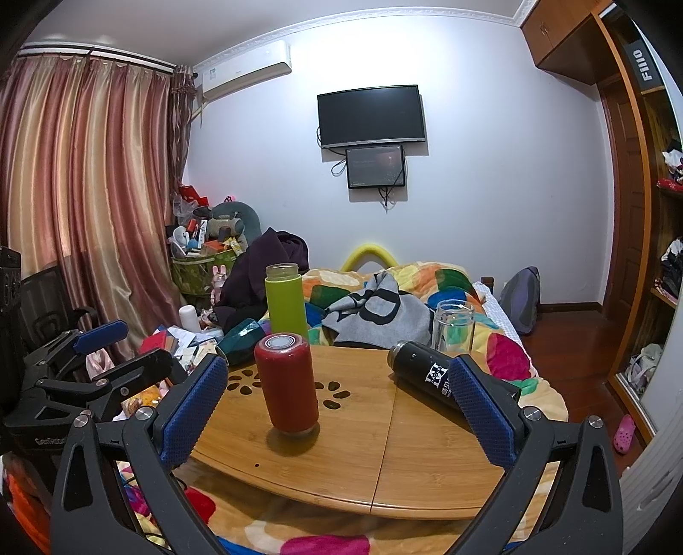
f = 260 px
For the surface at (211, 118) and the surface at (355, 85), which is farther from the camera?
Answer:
I think the surface at (211, 118).
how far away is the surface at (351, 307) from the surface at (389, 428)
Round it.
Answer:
Straight line: 0.5 m.
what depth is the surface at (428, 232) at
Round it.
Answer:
That's 1.8 m.
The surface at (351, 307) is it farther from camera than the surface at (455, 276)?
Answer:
Nope
